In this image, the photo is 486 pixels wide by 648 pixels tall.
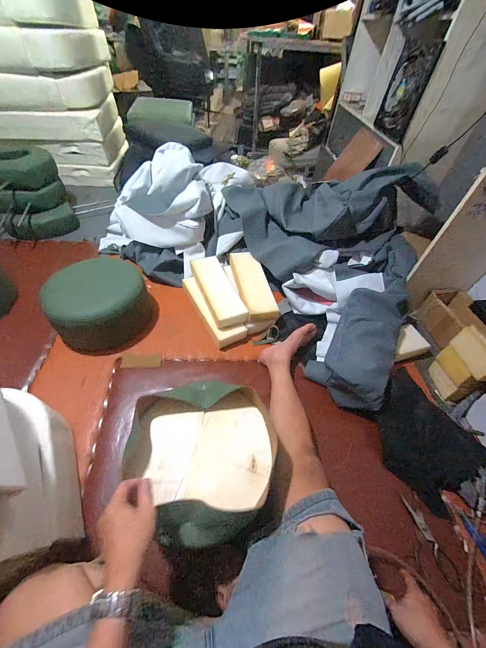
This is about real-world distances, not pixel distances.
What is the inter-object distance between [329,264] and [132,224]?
863mm

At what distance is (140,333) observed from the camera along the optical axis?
0.93 meters

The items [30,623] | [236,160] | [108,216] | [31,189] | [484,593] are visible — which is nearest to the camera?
[30,623]

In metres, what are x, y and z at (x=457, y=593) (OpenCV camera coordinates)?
(0.478, 0.599, 0.555)

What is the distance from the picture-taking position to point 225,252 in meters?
1.14

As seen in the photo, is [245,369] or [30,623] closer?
[30,623]

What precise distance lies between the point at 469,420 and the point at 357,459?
38.6cm

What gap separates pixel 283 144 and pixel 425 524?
6.904ft

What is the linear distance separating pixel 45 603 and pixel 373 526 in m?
0.70

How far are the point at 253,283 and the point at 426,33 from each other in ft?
3.40

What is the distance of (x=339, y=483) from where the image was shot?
719mm

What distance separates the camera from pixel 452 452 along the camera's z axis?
2.349 feet

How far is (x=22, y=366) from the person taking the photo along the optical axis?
3.357 feet

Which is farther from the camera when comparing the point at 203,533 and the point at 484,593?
the point at 484,593

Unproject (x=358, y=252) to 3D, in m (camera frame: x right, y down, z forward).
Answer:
(0.468, -0.291, 1.011)

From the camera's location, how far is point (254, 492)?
517 millimetres

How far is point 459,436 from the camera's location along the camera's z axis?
0.74 meters

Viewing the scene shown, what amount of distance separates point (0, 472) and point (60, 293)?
582mm

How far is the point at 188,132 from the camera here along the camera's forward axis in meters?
1.84

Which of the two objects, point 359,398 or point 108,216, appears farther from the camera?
point 108,216

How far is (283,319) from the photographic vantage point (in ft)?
3.39

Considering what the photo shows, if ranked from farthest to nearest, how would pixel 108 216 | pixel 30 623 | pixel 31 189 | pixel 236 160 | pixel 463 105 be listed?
1. pixel 236 160
2. pixel 108 216
3. pixel 31 189
4. pixel 463 105
5. pixel 30 623

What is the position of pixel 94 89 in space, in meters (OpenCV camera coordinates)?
(-0.788, -1.241, 1.319)
